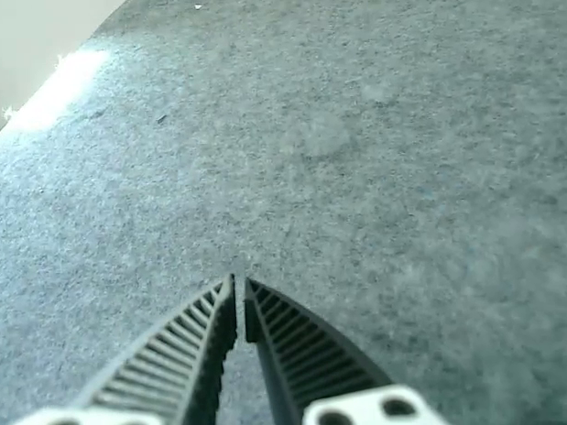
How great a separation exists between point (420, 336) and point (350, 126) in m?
0.147

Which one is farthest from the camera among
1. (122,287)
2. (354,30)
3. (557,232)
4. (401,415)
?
(354,30)

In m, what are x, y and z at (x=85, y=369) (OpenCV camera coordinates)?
(-0.106, 0.084, 0.221)

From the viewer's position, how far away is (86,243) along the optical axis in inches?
11.01

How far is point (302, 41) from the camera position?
358mm

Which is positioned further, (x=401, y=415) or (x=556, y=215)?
(x=556, y=215)

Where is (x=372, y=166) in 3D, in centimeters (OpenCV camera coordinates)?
(5.4, -2.8, 25.1)

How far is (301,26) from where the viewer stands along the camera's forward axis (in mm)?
375

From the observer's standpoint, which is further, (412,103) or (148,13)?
(148,13)

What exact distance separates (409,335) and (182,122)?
0.240 meters

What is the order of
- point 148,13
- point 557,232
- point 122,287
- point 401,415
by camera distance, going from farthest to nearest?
point 148,13 → point 122,287 → point 557,232 → point 401,415

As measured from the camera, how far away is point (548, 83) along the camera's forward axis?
0.252m

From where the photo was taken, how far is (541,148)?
22.5cm

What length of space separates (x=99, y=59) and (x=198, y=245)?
0.304 meters

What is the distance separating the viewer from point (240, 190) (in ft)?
0.888

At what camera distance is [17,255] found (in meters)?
0.291

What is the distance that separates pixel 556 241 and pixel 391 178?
0.086 m

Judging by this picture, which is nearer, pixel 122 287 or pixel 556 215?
pixel 556 215

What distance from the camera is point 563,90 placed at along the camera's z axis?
0.245 meters

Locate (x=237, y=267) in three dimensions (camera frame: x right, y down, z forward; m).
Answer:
(-0.026, 0.031, 0.234)

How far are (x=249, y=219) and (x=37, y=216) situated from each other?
0.175 metres

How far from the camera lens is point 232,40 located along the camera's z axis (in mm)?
394

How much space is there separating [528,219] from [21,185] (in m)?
0.365
